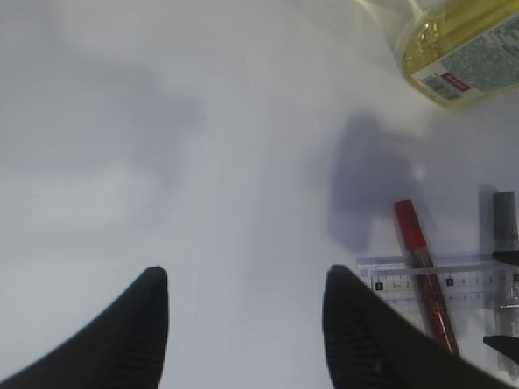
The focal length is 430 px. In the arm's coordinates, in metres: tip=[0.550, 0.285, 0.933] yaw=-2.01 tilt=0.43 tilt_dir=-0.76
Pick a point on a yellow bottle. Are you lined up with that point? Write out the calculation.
Yellow bottle: pixel (461, 54)
Going straight down, the gripper lands at: (207, 239)
Gap right in the picture ≈ 0.139 m
Gap up in the picture ≈ 0.111 m
Picture right, in the arm's axes = (cos(yaw), sin(yaw)) = (cos(-2.01), sin(-2.01)) = (-0.425, -0.905)
Picture up, in the arm's axes = (-sin(yaw), cos(yaw)) = (0.905, -0.425)
Move = gap right · picture right + gap up · picture up = 0.139 · (-0.425, -0.905) + 0.111 · (0.905, -0.425) = (0.041, -0.173) m
Goal = tip + move = (0.550, 0.285) + (0.041, -0.173) = (0.591, 0.112) m
Length of the move = √(0.041² + (-0.173)²) = 0.178 m
Lined up (within 0.02 m)? 0.178 ≥ 0.02, so no
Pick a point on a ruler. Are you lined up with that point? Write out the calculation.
Ruler: pixel (473, 280)
Going straight down, the gripper lands at: (207, 239)
Gap right in the picture ≈ 0.185 m
Gap up in the picture ≈ -0.028 m
Picture right, in the arm's axes = (cos(yaw), sin(yaw)) = (cos(-2.01), sin(-2.01)) = (-0.425, -0.905)
Picture up, in the arm's axes = (-sin(yaw), cos(yaw)) = (0.905, -0.425)
Move = gap right · picture right + gap up · picture up = 0.185 · (-0.425, -0.905) + (-0.028) · (0.905, -0.425) = (-0.104, -0.156) m
Goal = tip + move = (0.550, 0.285) + (-0.104, -0.156) = (0.446, 0.129) m
Length of the move = √((-0.104)² + (-0.156)²) = 0.187 m
Lined up (within 0.02 m)? 0.187 ≥ 0.02, so no
